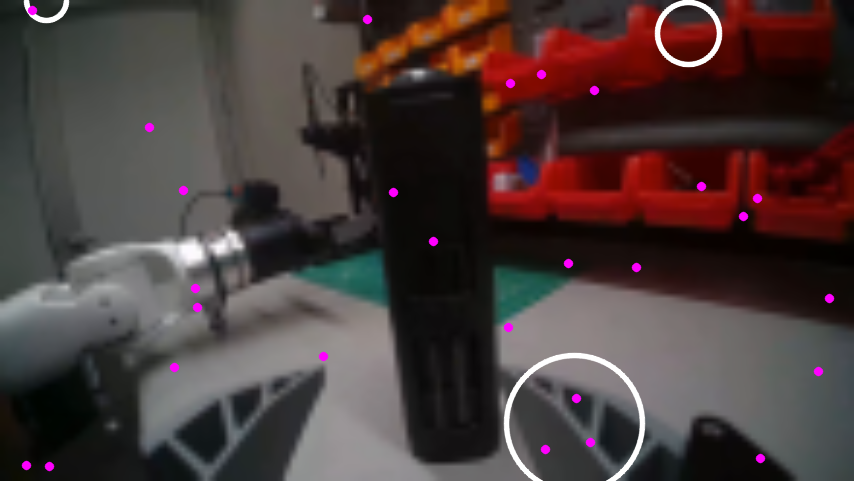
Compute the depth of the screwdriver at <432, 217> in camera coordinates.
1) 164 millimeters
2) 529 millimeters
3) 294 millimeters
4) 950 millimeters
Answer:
1
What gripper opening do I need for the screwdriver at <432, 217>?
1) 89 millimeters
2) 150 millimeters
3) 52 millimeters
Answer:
3
